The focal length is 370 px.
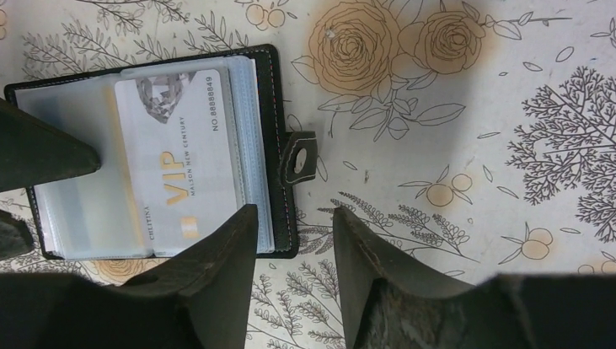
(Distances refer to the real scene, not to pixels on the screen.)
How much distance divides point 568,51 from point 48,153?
24.0 centimetres

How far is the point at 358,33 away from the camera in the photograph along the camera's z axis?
0.162 meters

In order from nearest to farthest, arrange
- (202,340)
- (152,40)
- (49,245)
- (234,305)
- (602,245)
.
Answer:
1. (202,340)
2. (234,305)
3. (602,245)
4. (152,40)
5. (49,245)

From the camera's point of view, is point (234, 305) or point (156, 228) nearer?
point (234, 305)

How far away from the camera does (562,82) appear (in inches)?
5.95

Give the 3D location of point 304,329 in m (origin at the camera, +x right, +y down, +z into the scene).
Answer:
(-0.002, 0.082, 0.195)

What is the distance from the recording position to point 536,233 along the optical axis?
0.538 feet

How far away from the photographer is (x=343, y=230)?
118 millimetres

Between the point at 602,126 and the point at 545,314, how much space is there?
0.159 metres

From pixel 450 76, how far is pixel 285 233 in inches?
4.13

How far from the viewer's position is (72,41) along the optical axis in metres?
0.189

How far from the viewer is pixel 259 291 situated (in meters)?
0.196

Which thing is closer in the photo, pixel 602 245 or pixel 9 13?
pixel 602 245

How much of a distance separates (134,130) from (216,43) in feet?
0.193

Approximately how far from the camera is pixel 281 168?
166 mm

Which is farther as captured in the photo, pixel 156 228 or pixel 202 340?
pixel 156 228

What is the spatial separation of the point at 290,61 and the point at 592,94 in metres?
0.127

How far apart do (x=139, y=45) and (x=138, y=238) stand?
0.331 feet

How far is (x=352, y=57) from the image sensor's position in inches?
6.48

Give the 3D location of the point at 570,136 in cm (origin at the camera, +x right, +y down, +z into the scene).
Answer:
(11.0, -1.6, 15.4)

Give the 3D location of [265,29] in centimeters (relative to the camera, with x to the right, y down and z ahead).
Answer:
(-2.0, -6.8, 16.9)

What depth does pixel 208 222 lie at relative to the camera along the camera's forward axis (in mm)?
180

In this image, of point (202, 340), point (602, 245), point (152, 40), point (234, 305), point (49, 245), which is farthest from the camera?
point (49, 245)
